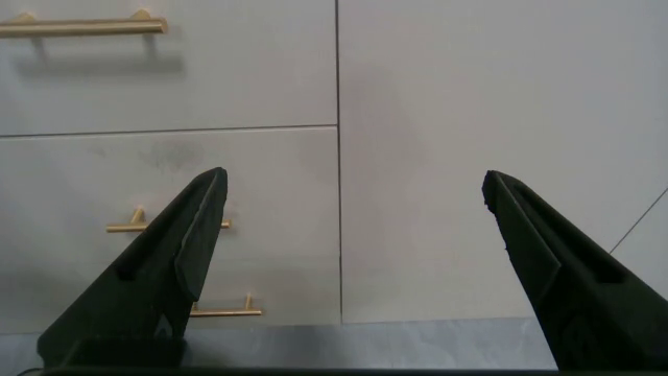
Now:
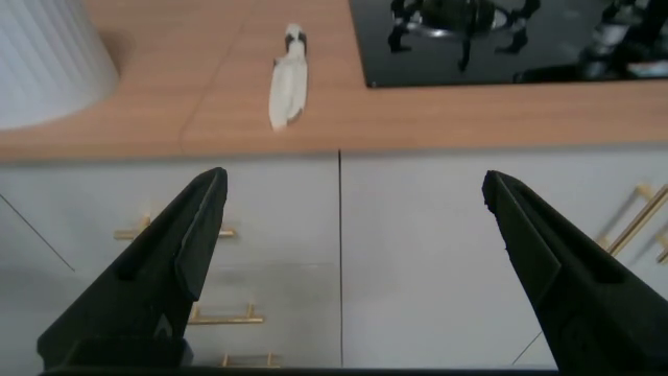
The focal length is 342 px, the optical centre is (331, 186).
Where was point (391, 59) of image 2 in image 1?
out of view
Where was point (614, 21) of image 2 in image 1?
out of view
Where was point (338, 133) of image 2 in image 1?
out of view
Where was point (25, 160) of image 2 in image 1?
out of view
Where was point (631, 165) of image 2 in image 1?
out of view
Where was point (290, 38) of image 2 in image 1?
out of view
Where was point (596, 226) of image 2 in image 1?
out of view
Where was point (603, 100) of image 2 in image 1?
out of view
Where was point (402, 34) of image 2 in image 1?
out of view
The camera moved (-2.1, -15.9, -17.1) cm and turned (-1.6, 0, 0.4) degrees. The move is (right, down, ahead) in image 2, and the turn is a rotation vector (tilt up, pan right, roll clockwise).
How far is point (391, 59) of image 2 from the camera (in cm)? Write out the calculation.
In image 1: out of view, so can't triangulate
Estimated depth ≈ 44.8 cm
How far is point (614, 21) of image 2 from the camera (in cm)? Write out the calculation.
In image 1: out of view, so can't triangulate
Estimated depth ≈ 42.6 cm
